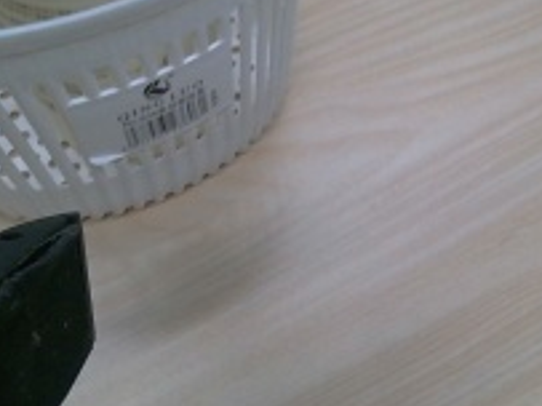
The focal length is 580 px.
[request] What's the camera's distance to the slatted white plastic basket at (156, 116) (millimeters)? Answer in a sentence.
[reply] Relative to the camera, the slatted white plastic basket at (156, 116) sits at a depth of 181 millimeters.
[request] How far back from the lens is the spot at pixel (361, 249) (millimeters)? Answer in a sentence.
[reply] From the viewpoint of this photo, the spot at pixel (361, 249) is 219 millimeters away.
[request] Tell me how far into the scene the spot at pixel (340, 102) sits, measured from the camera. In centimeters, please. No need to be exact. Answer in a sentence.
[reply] The spot at pixel (340, 102) lies at roughly 25 centimeters from the camera.
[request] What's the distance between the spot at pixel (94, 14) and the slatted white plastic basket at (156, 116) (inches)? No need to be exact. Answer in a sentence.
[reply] The Euclidean distance from the spot at pixel (94, 14) to the slatted white plastic basket at (156, 116) measures 2 inches.
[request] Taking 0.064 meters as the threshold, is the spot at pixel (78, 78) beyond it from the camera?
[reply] yes
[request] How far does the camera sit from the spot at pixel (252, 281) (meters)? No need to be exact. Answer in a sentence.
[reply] The z-distance from the camera to the spot at pixel (252, 281) is 0.21 meters.
